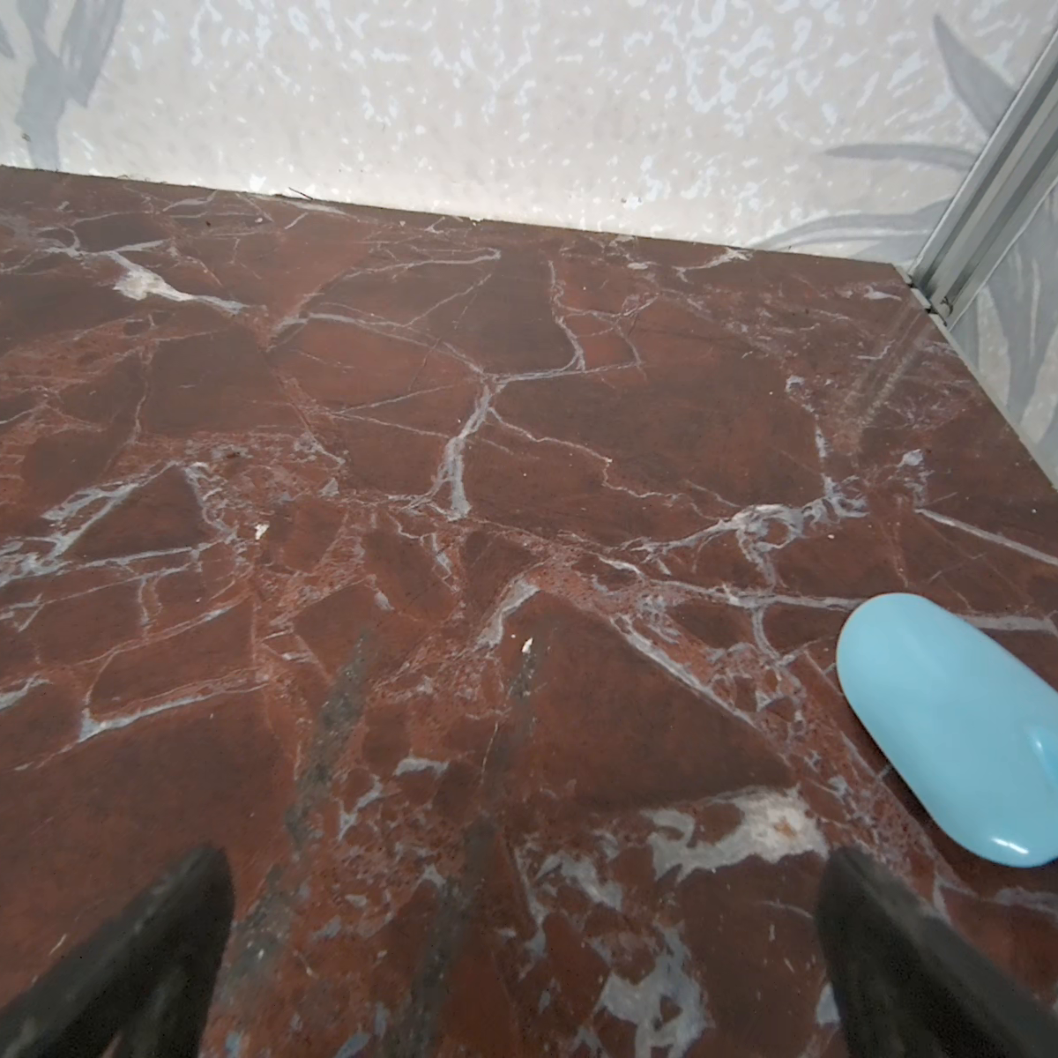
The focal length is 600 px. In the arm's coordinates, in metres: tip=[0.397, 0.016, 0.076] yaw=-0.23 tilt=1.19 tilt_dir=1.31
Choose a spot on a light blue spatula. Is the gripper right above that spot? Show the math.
Light blue spatula: pixel (1022, 780)
Spot straight below the gripper: (482, 949)
Offset right in the image ≈ 0.150 m
Offset up in the image ≈ 0.036 m
Image right, in the arm's axes = (cos(yaw), sin(yaw)) = (cos(-0.23), sin(-0.23)) = (0.974, -0.228)
Image up, in the arm's axes = (-sin(yaw), cos(yaw)) = (0.228, 0.974)
Move = offset right × image right + offset up × image up = 0.150 × (0.974, -0.228) + 0.036 × (0.228, 0.974) = (0.154, 0.001) m
New position = tip + move = (0.397, 0.016) + (0.154, 0.001) = (0.551, 0.017) m
Length of the move = √(0.154² + 0.001²) = 0.154 m
Lined up (within 0.02 m)? 0.154 ≥ 0.02, so no
